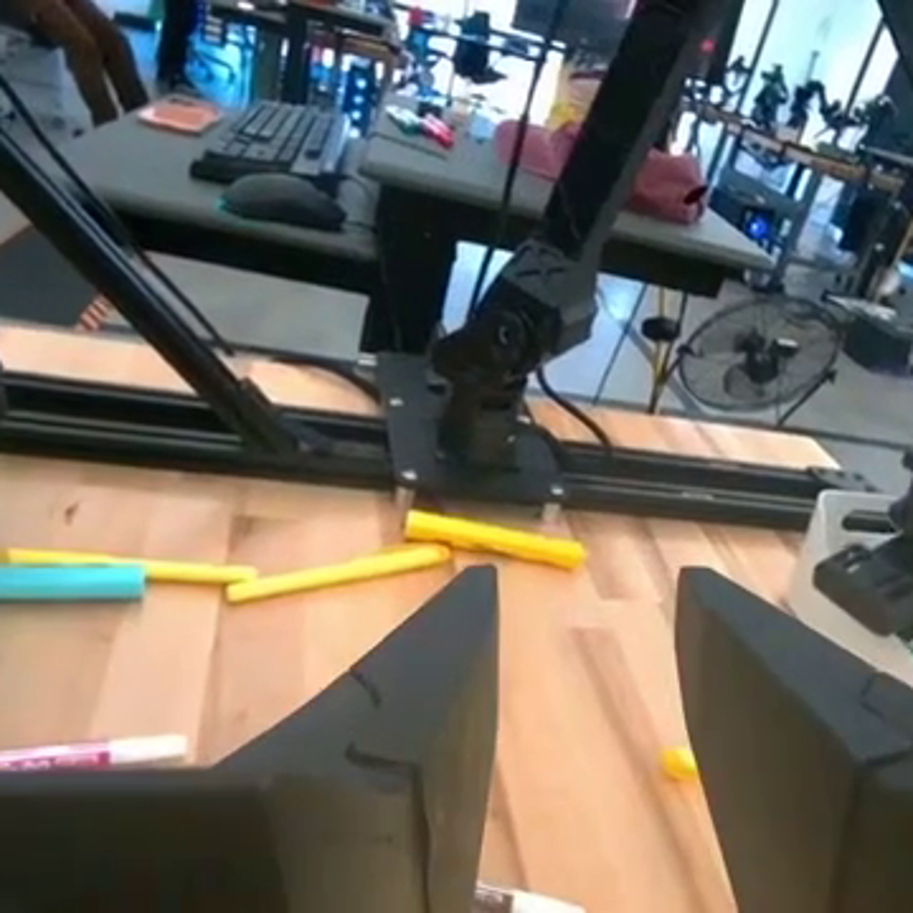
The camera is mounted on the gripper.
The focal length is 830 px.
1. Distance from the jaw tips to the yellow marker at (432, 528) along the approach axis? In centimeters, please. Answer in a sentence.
The approach-axis offset between the TCP and the yellow marker at (432, 528) is 38.0 centimeters.
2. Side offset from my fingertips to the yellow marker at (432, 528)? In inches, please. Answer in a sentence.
The lateral move that lines the hand up with the yellow marker at (432, 528) is 2.6 inches to the left.
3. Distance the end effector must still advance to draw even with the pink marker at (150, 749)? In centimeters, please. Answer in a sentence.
For the fingertips to be even with the pink marker at (150, 749), the arm must advance 18.7 centimeters.
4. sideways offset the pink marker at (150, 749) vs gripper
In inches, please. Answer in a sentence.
With respect to the gripper tips, the lateral displacement of the pink marker at (150, 749) is 6.6 inches to the left.
